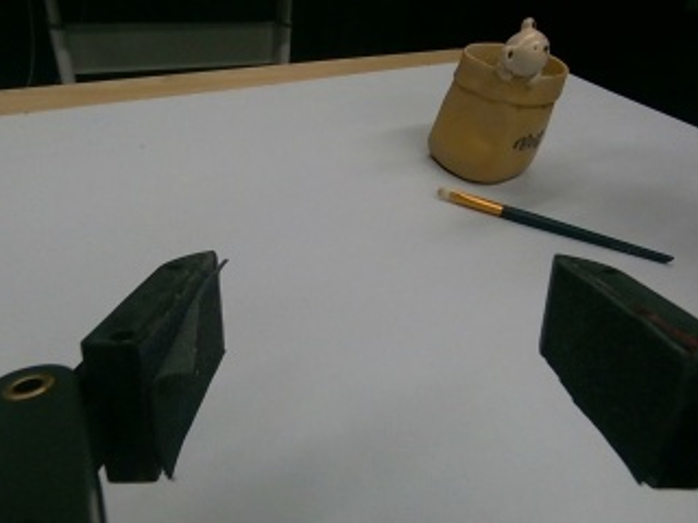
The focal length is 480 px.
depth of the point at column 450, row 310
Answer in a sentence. The distance from the camera to the point at column 450, row 310 is 24.1cm.
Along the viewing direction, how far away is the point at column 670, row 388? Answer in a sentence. Seen from the camera, the point at column 670, row 388 lies at a depth of 6.8cm.
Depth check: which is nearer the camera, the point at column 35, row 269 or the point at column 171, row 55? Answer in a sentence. Between the point at column 35, row 269 and the point at column 171, row 55, the one closer to the camera is the point at column 35, row 269.
